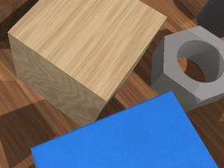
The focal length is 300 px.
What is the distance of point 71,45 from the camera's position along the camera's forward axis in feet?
0.393

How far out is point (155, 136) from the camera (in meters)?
0.116

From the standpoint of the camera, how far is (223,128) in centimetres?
17.5

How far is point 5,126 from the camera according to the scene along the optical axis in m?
0.150

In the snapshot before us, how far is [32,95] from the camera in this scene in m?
0.159

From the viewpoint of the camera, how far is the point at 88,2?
13.0cm

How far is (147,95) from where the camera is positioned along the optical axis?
17.3 centimetres

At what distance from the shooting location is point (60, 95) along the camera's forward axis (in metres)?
0.139

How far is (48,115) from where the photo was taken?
0.157m
